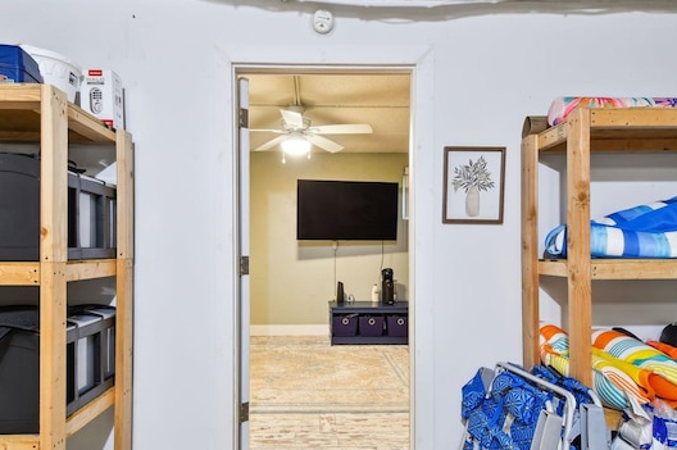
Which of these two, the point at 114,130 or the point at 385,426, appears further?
the point at 385,426

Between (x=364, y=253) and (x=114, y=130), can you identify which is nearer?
(x=114, y=130)

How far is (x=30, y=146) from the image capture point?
1973 mm

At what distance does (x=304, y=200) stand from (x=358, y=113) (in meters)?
1.41

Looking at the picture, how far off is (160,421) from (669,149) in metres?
2.57

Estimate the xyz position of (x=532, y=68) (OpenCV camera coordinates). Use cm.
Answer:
(88, -71, 208)

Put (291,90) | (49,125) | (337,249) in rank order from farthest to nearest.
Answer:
(337,249), (291,90), (49,125)

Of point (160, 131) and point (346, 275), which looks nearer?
point (160, 131)

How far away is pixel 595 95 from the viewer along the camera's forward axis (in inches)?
81.9

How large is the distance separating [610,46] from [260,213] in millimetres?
3925

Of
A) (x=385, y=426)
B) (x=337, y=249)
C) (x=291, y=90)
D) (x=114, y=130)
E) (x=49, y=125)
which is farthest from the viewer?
(x=337, y=249)

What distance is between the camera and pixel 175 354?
1950 mm

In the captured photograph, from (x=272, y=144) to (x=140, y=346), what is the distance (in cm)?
254

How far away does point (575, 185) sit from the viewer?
1620 mm

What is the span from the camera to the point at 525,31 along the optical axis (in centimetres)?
208

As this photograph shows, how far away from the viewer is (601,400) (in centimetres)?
159

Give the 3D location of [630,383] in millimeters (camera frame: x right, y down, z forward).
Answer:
(986, 539, 1516)

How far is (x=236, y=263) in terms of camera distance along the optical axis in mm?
2014

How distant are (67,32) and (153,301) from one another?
4.13ft

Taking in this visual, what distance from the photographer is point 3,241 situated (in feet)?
4.64

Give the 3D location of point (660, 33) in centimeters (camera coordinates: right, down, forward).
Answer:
(147, -87, 211)

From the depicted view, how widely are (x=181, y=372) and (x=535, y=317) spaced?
5.16 ft

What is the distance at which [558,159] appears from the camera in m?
2.07
